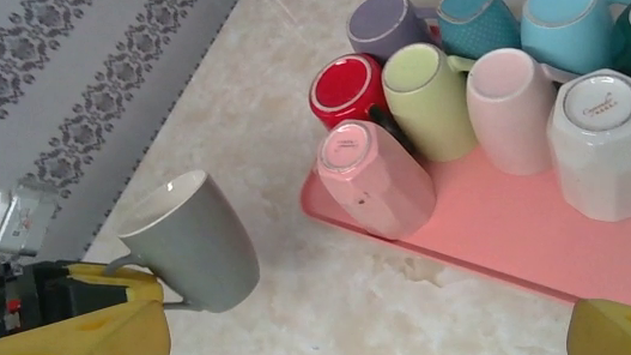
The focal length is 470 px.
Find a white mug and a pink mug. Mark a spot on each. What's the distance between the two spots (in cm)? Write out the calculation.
White mug: at (606, 140), depth ≈ 30.2 cm
Pink mug: at (372, 176), depth ≈ 38.7 cm
Gap in the image plane ≈ 15.2 cm
Depth gap = 38.7 − 30.2 = 8.5 cm
Total distance = √(gap in the image plane² + depth gap²) = √(15.2² + 8.5²) = 17.4 cm
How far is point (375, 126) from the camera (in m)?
0.401
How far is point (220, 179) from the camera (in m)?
0.630
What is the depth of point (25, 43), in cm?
64.9
